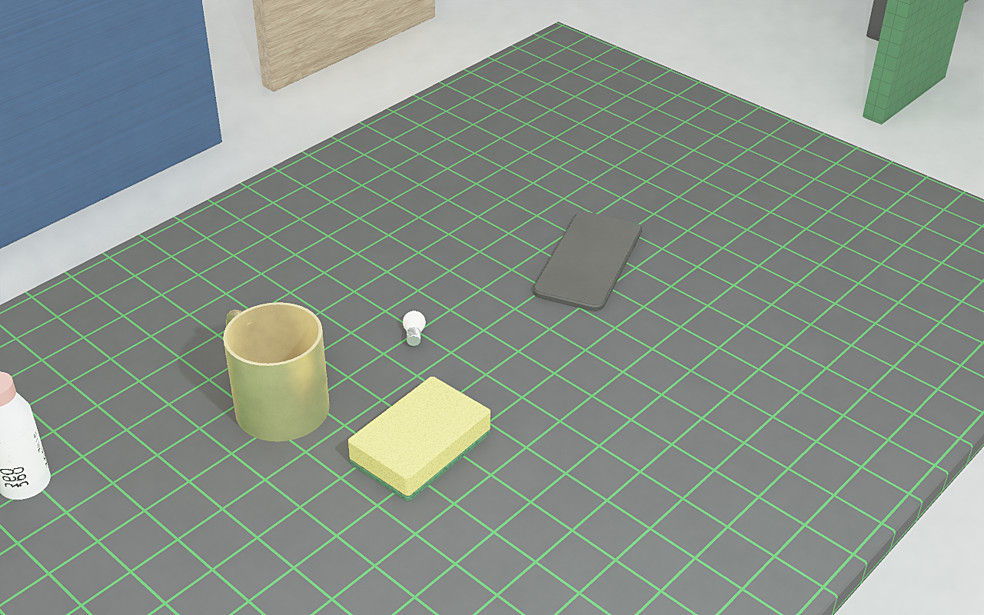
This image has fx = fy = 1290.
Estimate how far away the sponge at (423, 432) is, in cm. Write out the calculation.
True span ≈ 11.6 cm
Edge pixels: (370, 477), (467, 396)
Apparent span = √((467 − 370)² + (477 − 396)²) = 126 px
Depth = focal length × true span / apparent span = 1290 × 11.6 / 126 = 118.8 cm
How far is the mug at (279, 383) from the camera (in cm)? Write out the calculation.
True span ≈ 12.6 cm
Edge pixels: (267, 304), (289, 440)
Apparent span = √((289 − 267)² + (440 − 304)²) = 138 px
Depth = focal length × true span / apparent span = 1290 × 12.6 / 138 = 117.8 cm
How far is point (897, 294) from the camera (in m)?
1.353
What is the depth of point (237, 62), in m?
3.152
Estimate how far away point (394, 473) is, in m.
1.111
